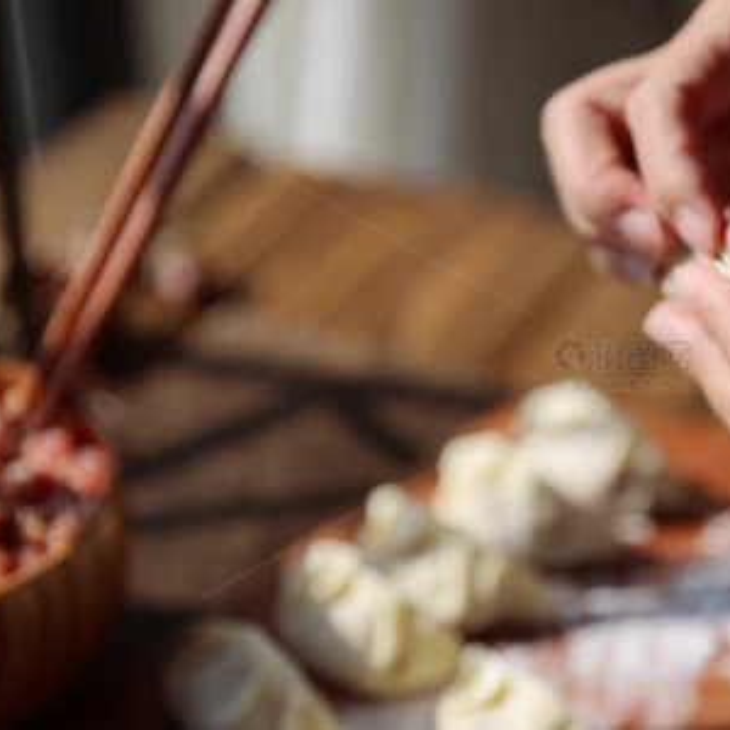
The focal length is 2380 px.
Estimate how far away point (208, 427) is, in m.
0.94
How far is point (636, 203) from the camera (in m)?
0.69
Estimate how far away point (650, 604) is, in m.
0.84
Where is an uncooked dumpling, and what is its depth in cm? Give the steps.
Pixel: (448, 568)
Endpoints: (366, 519), (543, 621)
Span in the image = sqrt((543 - 366)^2 + (621 - 519)^2) = 204 px
Actual span: about 7.1 cm
Distance from the camera = focal length * actual span / span in the image = 2380 * 7.1 / 204 = 82.8 cm
